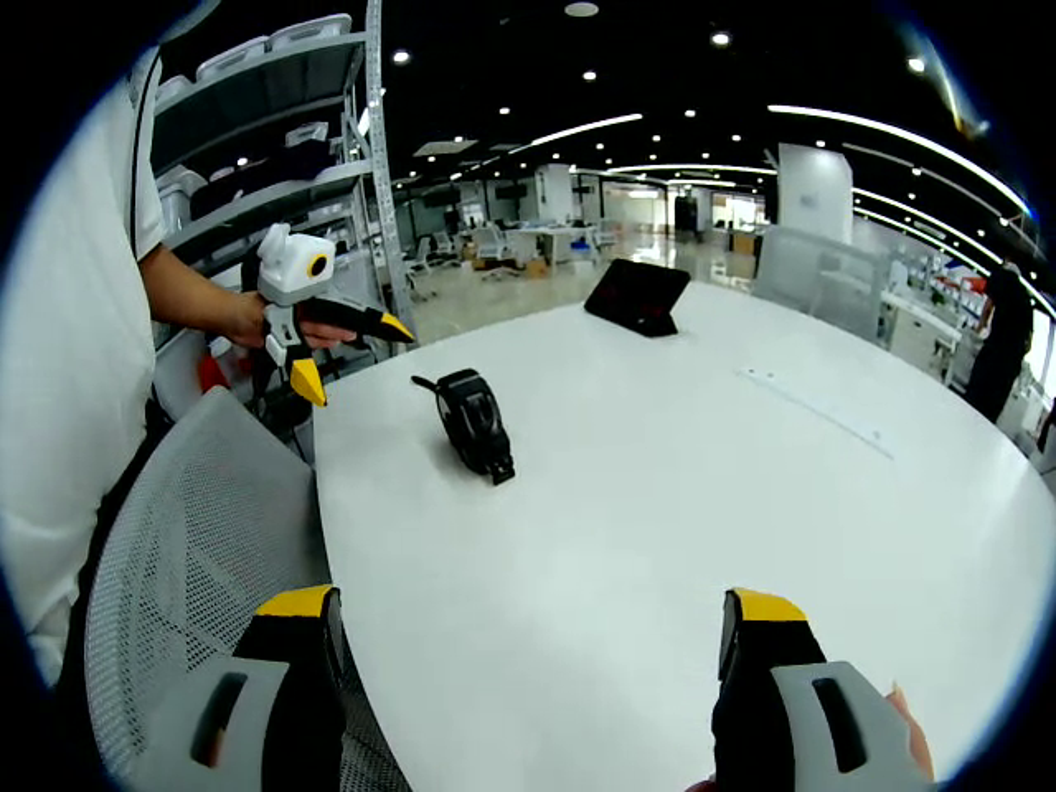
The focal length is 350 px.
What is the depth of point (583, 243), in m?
4.065
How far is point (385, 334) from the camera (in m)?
0.364
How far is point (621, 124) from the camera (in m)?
3.591
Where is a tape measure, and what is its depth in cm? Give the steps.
Pixel: (476, 418)
Edge pixels: (446, 376), (509, 478)
Span in pixels = √((509 - 446)² + (478 - 376)²) = 120 px
Actual span ≈ 11.5 cm
Depth = focal length × actual span / span in pixels = 350 × 11.5 / 120 = 33.5 cm
